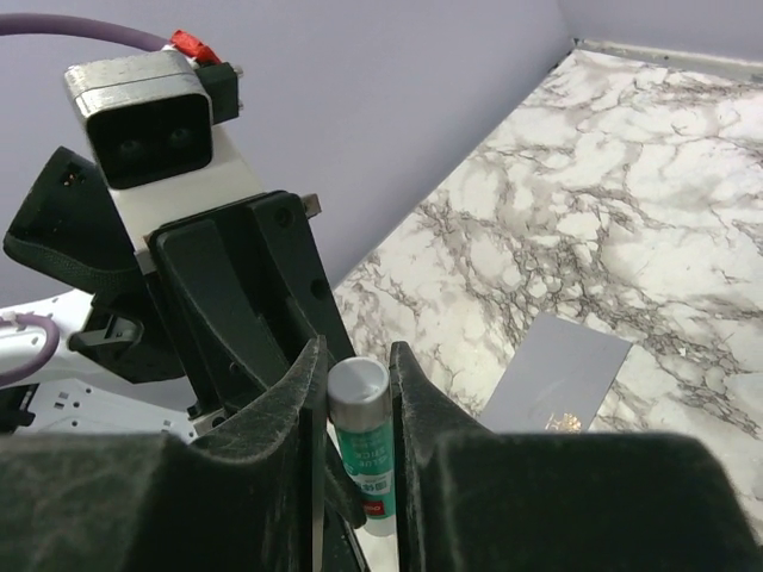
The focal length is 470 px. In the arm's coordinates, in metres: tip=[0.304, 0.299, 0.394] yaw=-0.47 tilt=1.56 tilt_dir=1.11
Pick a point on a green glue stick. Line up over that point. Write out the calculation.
Green glue stick: pixel (359, 380)
Where the gripper would land: (629, 545)
Gap right in the picture ≈ 0.001 m
Gap up in the picture ≈ -0.014 m (as if seen from straight overhead; perspective puts the point's pixel above the landing spot)
Picture right, in the arm's axes = (cos(yaw), sin(yaw)) = (cos(-0.47), sin(-0.47)) = (0.892, -0.453)
Picture up, in the arm's axes = (-sin(yaw), cos(yaw)) = (0.453, 0.892)
Move = gap right × picture right + gap up × picture up = 0.001 × (0.892, -0.453) + (-0.014) × (0.453, 0.892) = (-0.005, -0.013) m
Goal = tip + move = (0.304, 0.299) + (-0.005, -0.013) = (0.299, 0.286) m
Distance to move = √((-0.005)² + (-0.013)²) = 0.014 m
Lined up before the move (within 0.02 m)? 0.014 < 0.02, so yes
